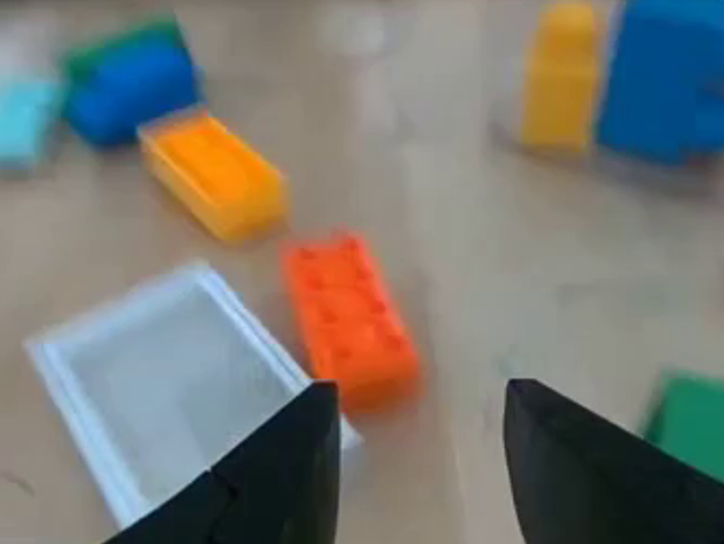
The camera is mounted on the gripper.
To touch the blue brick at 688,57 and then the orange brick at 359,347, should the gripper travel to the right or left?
Left.
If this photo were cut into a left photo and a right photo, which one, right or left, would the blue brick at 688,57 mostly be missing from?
Left.
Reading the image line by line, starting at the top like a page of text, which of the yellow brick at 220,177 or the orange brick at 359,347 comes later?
The orange brick.
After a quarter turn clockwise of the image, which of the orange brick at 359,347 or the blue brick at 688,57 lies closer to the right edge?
The blue brick.
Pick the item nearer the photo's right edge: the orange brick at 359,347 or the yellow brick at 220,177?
The orange brick.
